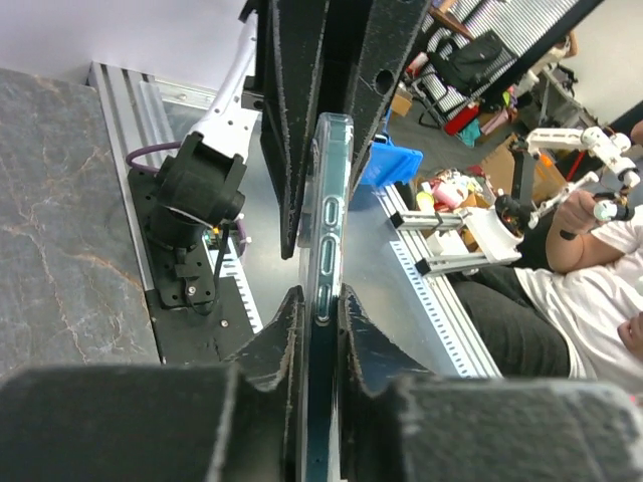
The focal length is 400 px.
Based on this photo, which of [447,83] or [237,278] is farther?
[447,83]

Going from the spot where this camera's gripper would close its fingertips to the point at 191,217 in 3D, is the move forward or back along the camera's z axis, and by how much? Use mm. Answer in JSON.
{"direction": "forward", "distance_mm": 250}

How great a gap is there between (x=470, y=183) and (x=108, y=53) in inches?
99.93

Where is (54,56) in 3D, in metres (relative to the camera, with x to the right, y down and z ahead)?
(-0.381, -0.260, 0.545)

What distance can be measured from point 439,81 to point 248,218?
383.4 cm

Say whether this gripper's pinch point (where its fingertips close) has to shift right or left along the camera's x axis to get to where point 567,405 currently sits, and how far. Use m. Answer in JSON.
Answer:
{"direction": "right", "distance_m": 0.021}

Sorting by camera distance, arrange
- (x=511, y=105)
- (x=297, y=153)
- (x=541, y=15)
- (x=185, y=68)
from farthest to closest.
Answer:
(x=511, y=105) > (x=541, y=15) > (x=185, y=68) > (x=297, y=153)

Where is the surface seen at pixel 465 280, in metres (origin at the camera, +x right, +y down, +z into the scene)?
(0.316, 0.088, 0.899)

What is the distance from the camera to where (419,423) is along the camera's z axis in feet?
0.103

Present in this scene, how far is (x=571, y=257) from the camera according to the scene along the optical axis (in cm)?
100.8

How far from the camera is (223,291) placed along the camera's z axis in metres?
0.490

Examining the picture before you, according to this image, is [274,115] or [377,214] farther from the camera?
[377,214]

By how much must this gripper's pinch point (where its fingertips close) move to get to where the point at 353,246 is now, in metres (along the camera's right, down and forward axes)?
(0.047, -0.011, 0.543)

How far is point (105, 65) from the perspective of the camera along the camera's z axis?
59.3 cm

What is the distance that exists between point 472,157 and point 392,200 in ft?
11.487

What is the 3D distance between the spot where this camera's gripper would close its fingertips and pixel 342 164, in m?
0.050

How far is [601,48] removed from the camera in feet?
13.554

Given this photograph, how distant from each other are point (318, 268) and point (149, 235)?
0.399 meters

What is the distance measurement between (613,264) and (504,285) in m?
0.287

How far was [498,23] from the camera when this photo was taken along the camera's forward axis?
12.541 feet

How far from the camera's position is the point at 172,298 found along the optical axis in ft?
1.462

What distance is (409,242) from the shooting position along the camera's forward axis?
2.656ft

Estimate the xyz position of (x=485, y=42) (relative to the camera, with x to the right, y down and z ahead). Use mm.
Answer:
(1470, -1855, 3620)

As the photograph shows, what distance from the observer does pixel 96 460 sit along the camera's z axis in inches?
1.17

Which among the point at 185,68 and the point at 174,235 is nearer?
the point at 174,235

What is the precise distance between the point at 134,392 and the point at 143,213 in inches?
19.51

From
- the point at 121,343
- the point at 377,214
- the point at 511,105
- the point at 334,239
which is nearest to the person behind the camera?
the point at 334,239
